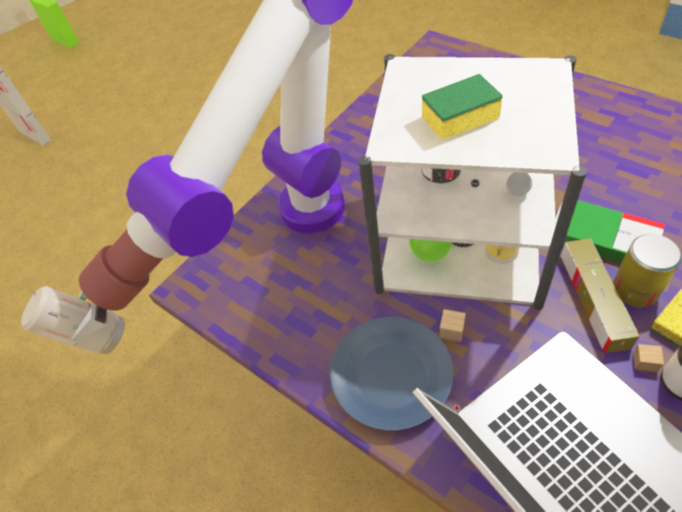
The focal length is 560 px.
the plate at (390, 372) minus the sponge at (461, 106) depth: 16.2 cm
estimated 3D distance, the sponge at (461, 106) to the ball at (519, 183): 18.8 cm
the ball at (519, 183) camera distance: 86.3 cm
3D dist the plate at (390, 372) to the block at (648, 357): 39.3 cm
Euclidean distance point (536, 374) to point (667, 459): 20.2 cm
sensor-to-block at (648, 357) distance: 84.6 cm
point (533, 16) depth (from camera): 260.1 cm
